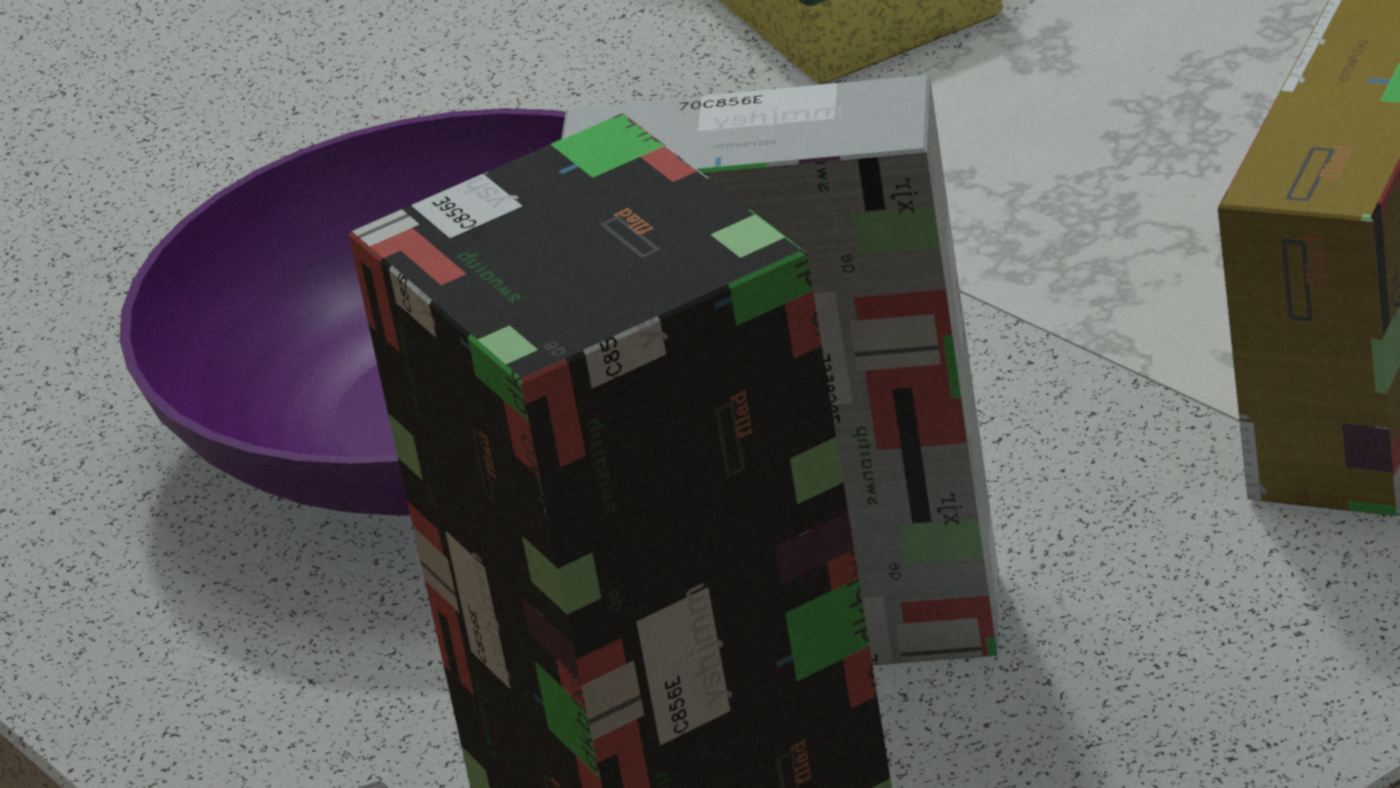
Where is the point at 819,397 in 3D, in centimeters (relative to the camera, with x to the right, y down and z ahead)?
(2.6, 0.1, 107.0)

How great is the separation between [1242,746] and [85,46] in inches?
21.47

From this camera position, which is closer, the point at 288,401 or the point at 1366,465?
the point at 1366,465

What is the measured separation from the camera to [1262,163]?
1286mm

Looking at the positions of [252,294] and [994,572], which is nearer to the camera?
[994,572]

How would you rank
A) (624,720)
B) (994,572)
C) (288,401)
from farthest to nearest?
1. (288,401)
2. (994,572)
3. (624,720)

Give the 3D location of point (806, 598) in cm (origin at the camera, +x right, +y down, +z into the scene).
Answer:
(2.3, 4.5, 109.4)

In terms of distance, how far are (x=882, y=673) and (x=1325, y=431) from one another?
0.133m

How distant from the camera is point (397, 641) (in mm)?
1331

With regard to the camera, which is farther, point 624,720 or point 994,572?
point 994,572

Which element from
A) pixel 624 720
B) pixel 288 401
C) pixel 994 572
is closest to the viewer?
pixel 624 720

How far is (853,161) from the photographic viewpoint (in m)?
1.203

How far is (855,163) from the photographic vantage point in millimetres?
1204

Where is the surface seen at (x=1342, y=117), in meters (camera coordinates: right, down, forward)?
(0.167, -0.072, 1.299)

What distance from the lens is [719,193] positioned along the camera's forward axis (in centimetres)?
107.4

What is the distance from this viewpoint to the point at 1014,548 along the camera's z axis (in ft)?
4.348

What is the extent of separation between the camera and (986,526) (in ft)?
4.221

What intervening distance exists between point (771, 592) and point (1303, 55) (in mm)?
310

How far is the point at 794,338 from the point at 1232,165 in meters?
0.429

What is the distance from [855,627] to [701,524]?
0.056 m

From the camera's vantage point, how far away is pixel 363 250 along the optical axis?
1.080 meters

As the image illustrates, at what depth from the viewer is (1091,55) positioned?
5.004ft

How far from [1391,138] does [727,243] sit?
0.289 metres
